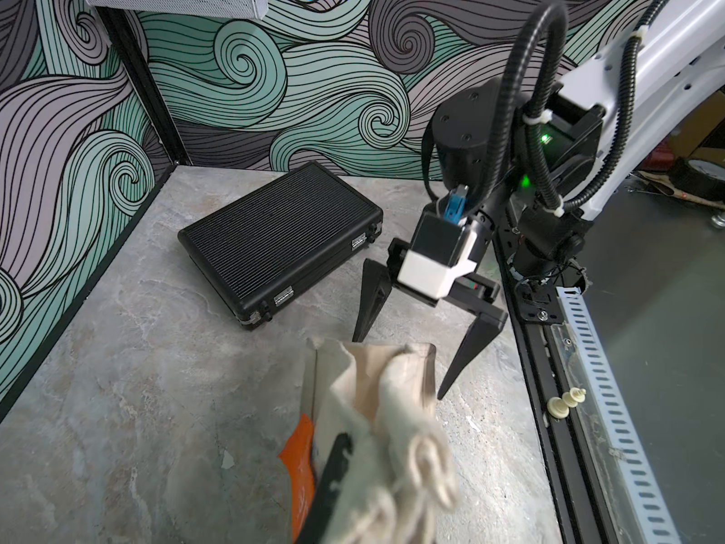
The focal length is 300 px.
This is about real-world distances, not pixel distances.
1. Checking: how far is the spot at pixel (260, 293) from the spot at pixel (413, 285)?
29.9 centimeters.
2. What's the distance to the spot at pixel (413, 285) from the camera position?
21.5 centimeters.
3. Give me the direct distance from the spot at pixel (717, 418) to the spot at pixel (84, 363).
89.2 centimeters.
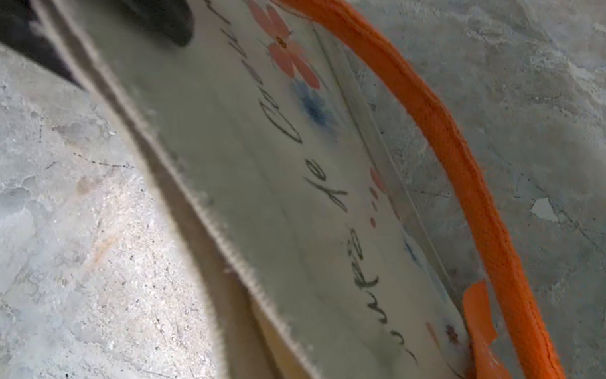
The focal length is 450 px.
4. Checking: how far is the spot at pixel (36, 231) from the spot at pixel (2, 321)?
5.8 centimeters.
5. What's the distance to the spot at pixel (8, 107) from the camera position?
37.2 centimeters.
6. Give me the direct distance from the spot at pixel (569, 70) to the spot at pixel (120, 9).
32.8 centimeters.
